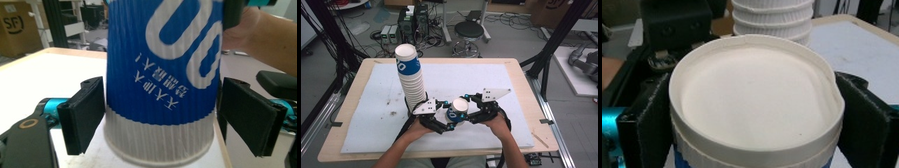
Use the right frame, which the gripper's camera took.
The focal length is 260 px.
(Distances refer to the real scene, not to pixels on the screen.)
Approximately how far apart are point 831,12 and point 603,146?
2311mm

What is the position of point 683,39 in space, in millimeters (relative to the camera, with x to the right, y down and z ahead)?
(-44, -29, 168)

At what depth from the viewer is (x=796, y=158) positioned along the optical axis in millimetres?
76

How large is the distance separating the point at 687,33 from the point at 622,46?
2247 millimetres

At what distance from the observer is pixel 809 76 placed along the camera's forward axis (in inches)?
4.16

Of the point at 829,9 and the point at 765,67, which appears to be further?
the point at 829,9

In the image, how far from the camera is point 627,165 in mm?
73

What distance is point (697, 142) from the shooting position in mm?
76

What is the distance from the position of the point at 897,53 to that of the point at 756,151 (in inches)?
20.67

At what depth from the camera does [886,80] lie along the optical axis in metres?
0.435

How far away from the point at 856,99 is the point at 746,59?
4.6 centimetres

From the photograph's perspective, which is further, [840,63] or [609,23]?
[609,23]

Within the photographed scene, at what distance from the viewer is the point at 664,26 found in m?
0.154

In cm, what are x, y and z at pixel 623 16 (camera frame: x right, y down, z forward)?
(-124.0, -66.5, 245.1)

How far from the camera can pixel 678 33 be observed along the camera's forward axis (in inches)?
6.42

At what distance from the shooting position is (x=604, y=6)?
7.698ft

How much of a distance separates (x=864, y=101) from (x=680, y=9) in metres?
0.118

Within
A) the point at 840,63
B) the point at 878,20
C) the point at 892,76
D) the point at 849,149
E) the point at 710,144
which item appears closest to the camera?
the point at 710,144

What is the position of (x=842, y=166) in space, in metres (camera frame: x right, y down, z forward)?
(0.103, 0.093, 0.289)

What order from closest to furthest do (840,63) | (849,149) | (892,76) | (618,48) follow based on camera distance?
(849,149) → (892,76) → (840,63) → (618,48)

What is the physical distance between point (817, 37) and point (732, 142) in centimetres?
55.0

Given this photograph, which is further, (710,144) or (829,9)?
(829,9)

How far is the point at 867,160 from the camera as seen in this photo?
0.277ft
